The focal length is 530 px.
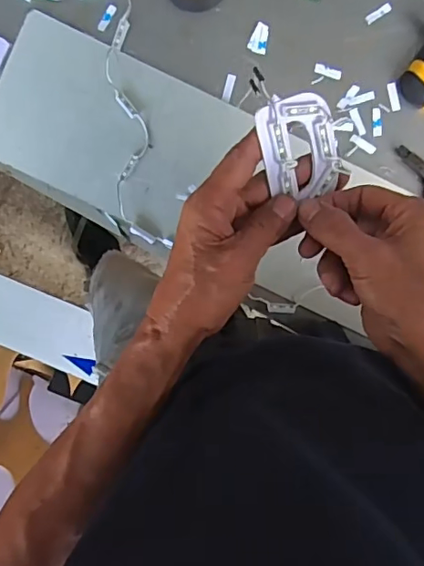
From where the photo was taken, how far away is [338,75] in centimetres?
48.4

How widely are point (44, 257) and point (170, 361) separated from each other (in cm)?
100.1

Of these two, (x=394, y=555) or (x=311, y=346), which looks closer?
(x=394, y=555)

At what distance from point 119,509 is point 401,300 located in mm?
202

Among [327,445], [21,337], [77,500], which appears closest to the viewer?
[327,445]

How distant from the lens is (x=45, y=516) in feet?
1.082

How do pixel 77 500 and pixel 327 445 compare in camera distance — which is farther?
pixel 77 500

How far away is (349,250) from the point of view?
330 millimetres

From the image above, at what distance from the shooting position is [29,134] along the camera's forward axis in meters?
0.491

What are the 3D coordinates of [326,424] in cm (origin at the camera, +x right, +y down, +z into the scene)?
(6.5, 8.0, 30.2)

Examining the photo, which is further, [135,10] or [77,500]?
[135,10]

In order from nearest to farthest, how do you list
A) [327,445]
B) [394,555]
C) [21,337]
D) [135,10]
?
[394,555] < [327,445] < [135,10] < [21,337]

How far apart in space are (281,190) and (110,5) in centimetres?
26.4

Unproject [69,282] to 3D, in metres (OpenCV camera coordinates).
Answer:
(-0.344, -0.002, 1.271)

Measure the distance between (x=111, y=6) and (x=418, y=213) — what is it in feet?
1.111

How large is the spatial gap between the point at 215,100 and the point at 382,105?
0.154 m

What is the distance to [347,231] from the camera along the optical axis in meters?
0.332

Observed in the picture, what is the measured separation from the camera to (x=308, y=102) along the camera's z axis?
13.25 inches

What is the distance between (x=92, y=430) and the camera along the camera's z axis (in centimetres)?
34.5

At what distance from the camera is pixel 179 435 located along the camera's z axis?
0.316 metres

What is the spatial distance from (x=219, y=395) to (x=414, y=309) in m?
0.132

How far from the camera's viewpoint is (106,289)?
700 millimetres

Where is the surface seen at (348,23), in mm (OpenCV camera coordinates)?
(125, -237, 479)
